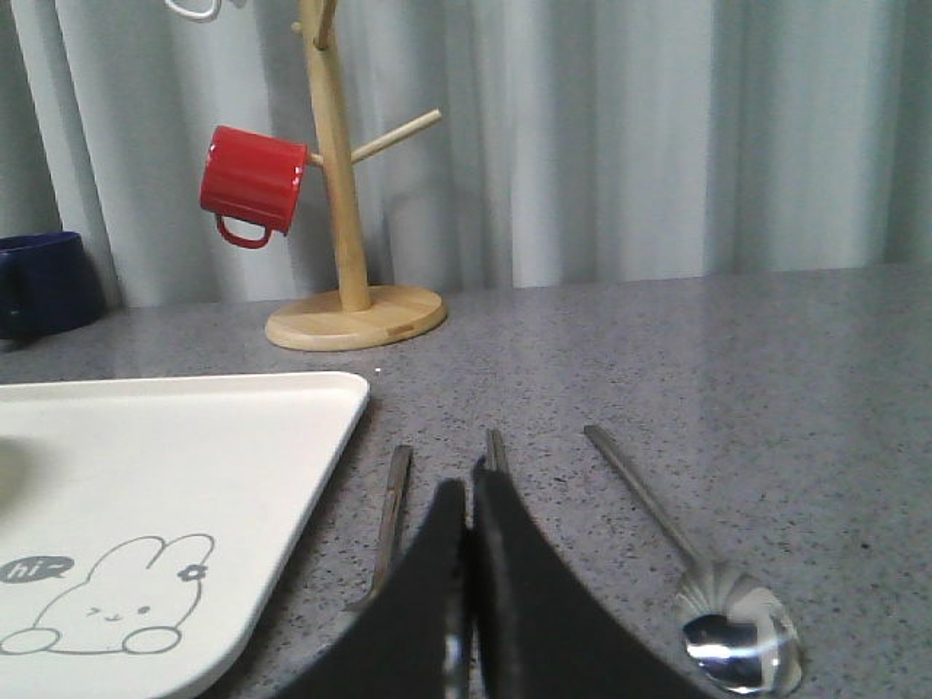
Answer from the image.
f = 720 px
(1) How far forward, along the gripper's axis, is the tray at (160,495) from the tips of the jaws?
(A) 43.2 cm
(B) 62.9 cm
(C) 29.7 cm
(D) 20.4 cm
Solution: (D)
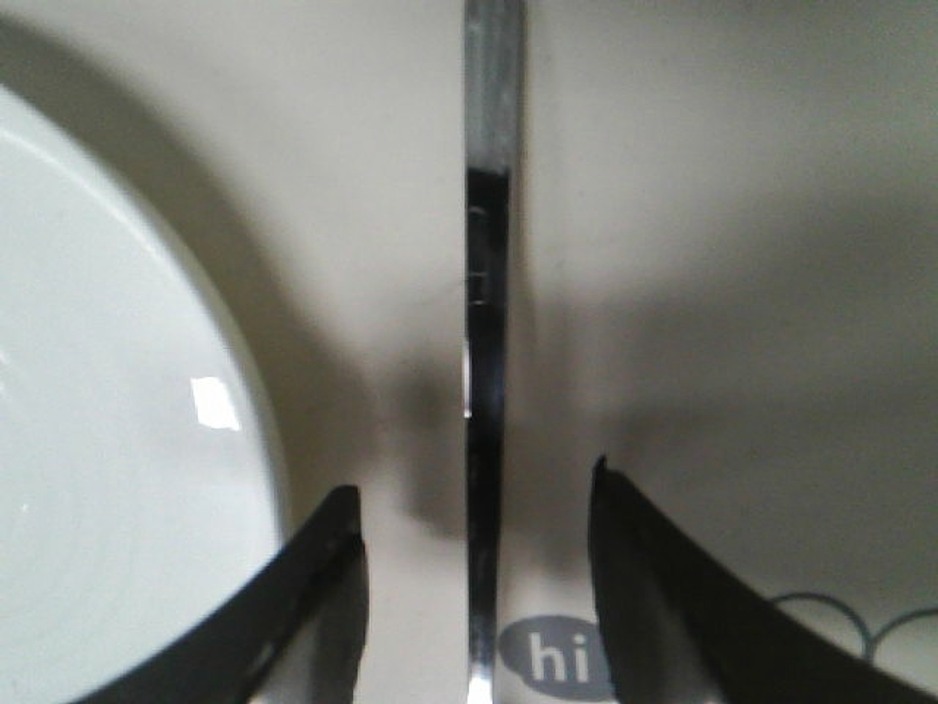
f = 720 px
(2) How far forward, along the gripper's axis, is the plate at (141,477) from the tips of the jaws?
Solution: 3.2 cm
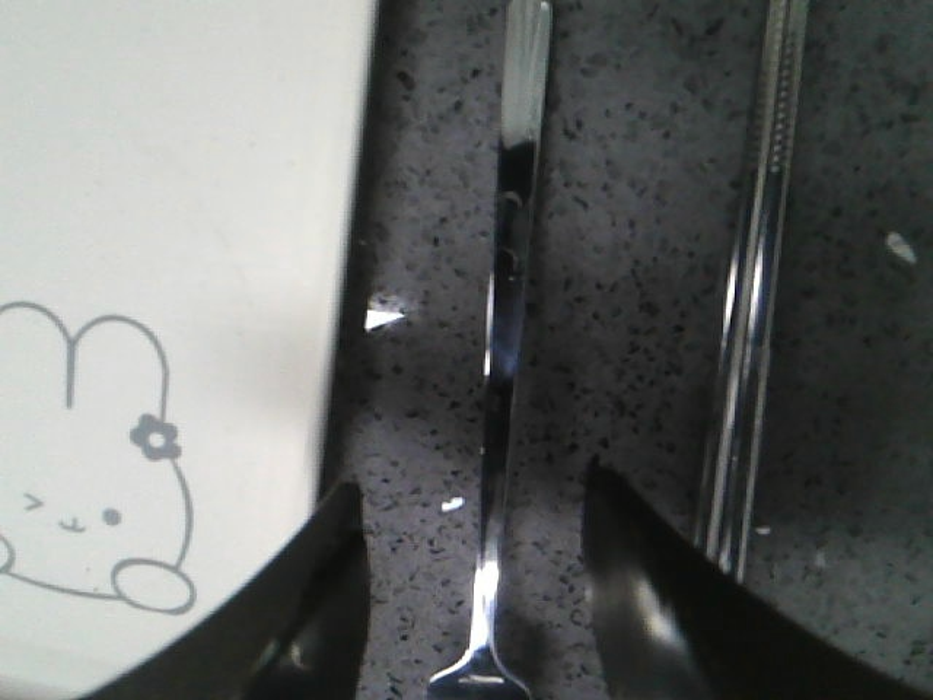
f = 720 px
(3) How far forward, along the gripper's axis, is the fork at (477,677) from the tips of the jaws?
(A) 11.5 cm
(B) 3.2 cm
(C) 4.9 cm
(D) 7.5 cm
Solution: (B)
